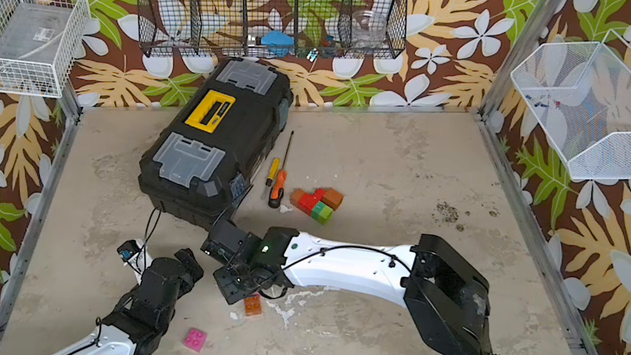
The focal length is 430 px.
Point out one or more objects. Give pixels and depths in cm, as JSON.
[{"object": "yellow handled screwdriver", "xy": [275, 166], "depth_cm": 109.2}, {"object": "orange handled screwdriver", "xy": [279, 182], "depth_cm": 105.6}, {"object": "magenta lego brick", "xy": [195, 339], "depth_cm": 82.5}]
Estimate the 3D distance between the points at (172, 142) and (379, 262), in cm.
53.6
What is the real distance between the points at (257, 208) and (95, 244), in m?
0.375
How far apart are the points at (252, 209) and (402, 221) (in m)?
0.351
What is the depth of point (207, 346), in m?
0.836
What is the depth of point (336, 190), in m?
1.053
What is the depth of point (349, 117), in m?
1.217
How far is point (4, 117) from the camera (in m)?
0.935
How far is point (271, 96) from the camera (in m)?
1.030
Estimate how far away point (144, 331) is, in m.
0.659
